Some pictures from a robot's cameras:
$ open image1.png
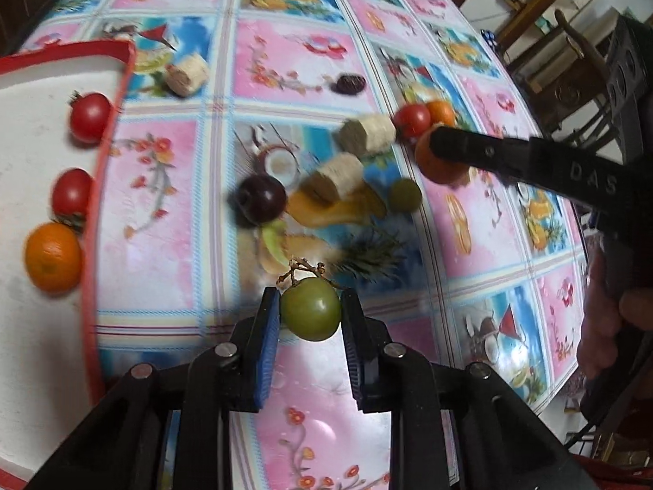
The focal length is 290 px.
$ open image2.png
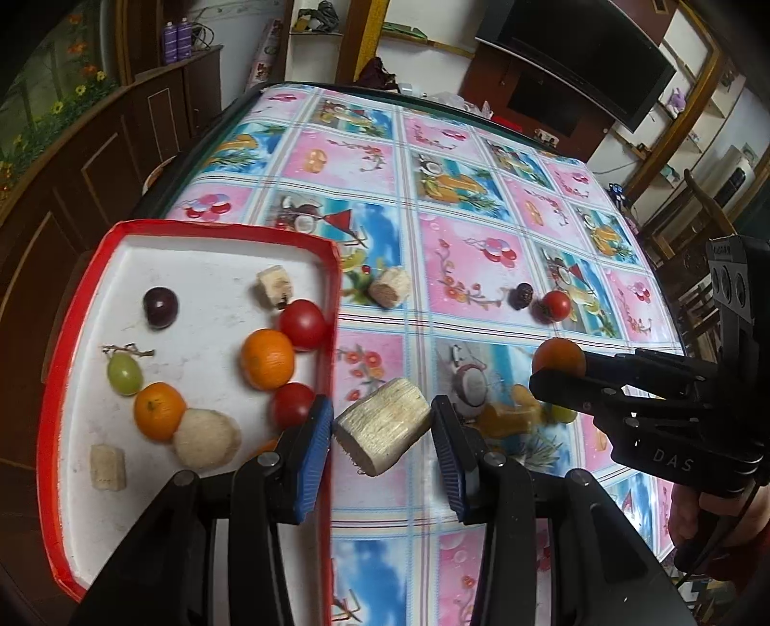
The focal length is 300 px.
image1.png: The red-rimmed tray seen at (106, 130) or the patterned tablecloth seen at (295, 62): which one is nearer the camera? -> red-rimmed tray
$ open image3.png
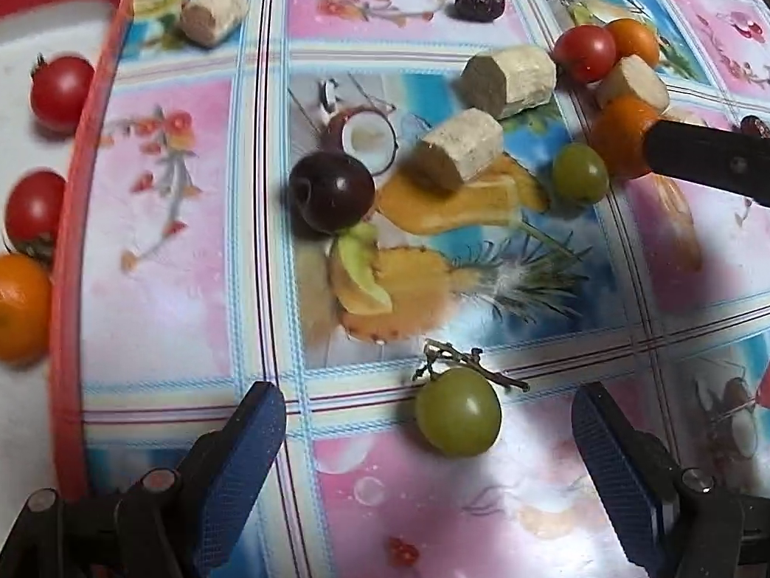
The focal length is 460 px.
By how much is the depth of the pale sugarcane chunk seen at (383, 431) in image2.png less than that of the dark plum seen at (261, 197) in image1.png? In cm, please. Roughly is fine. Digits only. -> 4
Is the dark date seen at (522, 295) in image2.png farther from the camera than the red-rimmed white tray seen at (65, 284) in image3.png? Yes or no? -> Yes.
